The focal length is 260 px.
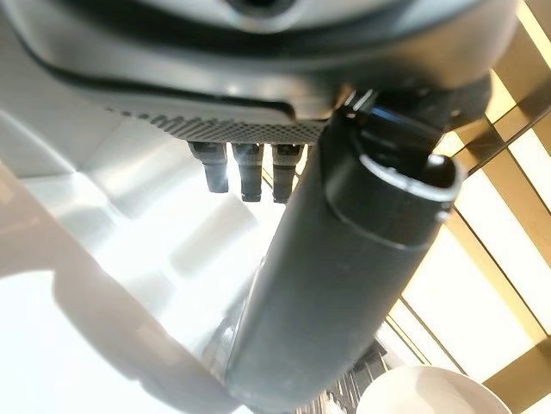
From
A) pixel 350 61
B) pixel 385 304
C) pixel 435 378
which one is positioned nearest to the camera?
pixel 350 61

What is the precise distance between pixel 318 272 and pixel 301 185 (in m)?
0.02

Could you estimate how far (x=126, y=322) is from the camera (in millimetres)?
84

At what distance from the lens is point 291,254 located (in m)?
0.07

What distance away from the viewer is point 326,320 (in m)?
0.07

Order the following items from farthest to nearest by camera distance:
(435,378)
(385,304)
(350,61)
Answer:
(435,378), (385,304), (350,61)

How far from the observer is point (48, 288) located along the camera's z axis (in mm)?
74

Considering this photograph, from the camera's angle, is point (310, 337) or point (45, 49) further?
point (310, 337)

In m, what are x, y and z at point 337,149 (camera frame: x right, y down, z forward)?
(0.010, -0.014, 0.053)

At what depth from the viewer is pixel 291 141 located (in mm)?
81

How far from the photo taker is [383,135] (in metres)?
0.05

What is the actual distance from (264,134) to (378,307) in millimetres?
57

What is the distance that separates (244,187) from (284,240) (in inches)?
4.50

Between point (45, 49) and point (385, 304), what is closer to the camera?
point (45, 49)

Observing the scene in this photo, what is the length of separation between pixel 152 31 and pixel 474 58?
53mm

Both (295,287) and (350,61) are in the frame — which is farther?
(295,287)

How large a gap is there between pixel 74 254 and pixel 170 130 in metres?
0.05

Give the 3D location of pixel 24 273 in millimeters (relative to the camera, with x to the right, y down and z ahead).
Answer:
(-71, 15, 71)

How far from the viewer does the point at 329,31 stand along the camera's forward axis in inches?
1.60

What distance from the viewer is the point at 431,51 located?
4.1 centimetres

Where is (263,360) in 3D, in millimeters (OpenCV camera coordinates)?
(-8, 45, 83)

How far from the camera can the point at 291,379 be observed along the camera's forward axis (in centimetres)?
8.3

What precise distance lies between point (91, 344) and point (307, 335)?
7.3 centimetres
